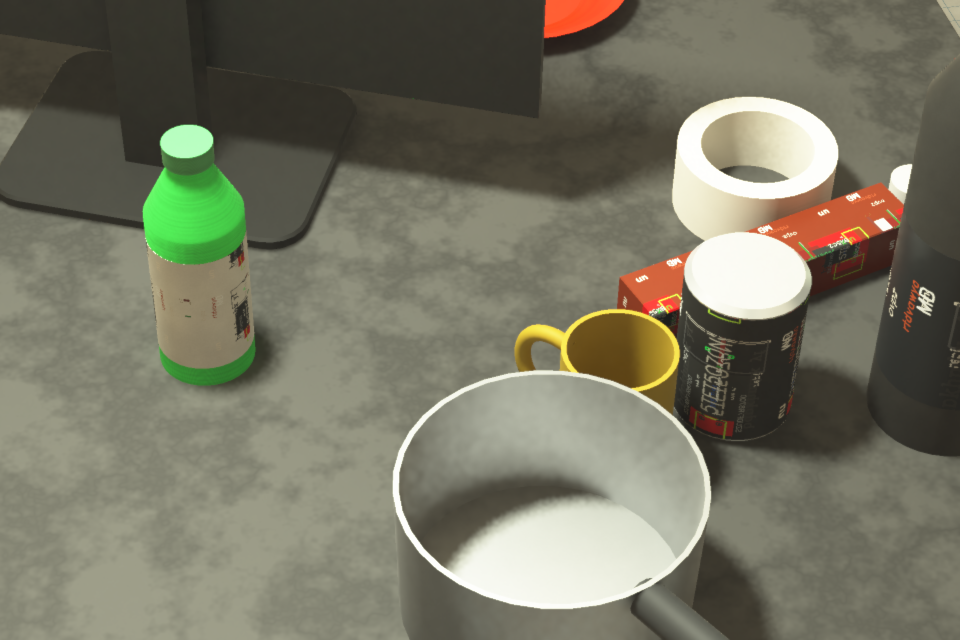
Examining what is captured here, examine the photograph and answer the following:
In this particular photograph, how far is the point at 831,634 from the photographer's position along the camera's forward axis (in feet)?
3.95

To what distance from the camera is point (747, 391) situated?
1.27m

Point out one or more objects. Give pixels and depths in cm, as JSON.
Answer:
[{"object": "pot", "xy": [550, 515], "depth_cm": 125.8}, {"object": "can", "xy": [740, 335], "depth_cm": 124.2}]

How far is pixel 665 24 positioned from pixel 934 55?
19.9 cm

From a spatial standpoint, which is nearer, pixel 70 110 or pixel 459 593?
pixel 459 593

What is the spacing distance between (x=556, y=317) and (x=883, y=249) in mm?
220

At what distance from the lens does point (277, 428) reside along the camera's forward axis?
4.298 feet

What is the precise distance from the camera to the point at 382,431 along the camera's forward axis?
1310 millimetres

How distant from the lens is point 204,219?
125.1cm

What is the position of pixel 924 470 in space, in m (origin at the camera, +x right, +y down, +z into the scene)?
(0.266, 0.090, 1.294)

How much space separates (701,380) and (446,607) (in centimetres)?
24.1

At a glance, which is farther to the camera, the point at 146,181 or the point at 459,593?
the point at 146,181

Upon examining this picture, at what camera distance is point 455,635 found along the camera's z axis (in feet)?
3.73

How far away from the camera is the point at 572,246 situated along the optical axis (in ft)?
4.70

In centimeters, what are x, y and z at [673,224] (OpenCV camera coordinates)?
(13.0, -6.4, 145.1)

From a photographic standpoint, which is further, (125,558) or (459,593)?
(125,558)

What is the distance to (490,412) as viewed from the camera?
1224 millimetres

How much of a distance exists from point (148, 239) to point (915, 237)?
444 millimetres
